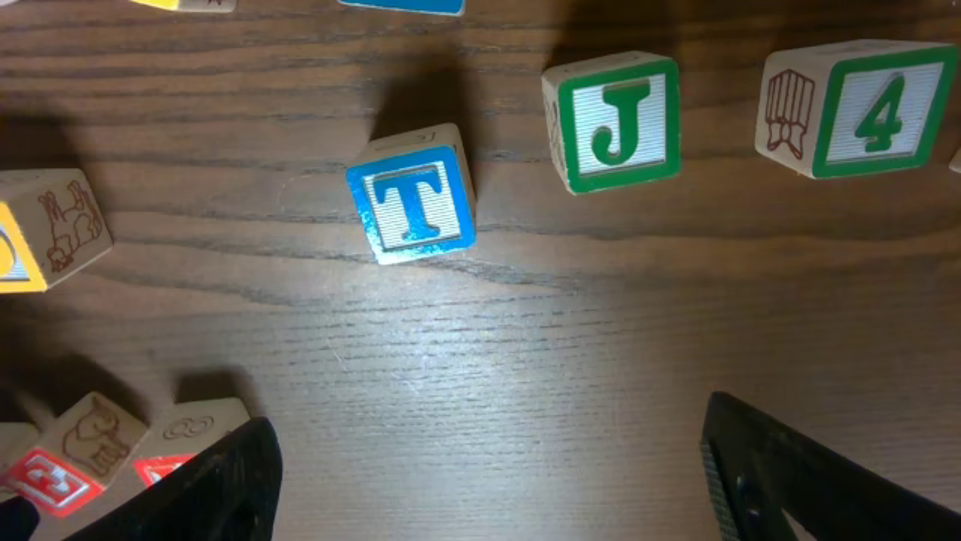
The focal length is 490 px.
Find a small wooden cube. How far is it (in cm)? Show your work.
Position in the image: (409, 175)
Endpoints: (358, 208), (470, 182)
Size in pixels = √((470 - 358)² + (208 - 182)²) = 115 px
Real size ≈ 3.2 cm
Distance from the camera = focal length × real size / size in pixels = 490 × 3.2 / 115 = 13.6 cm
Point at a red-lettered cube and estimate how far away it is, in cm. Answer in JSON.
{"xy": [201, 421], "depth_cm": 19.4}
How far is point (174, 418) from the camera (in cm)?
19.6
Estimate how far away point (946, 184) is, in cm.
16.1
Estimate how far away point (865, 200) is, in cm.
16.4
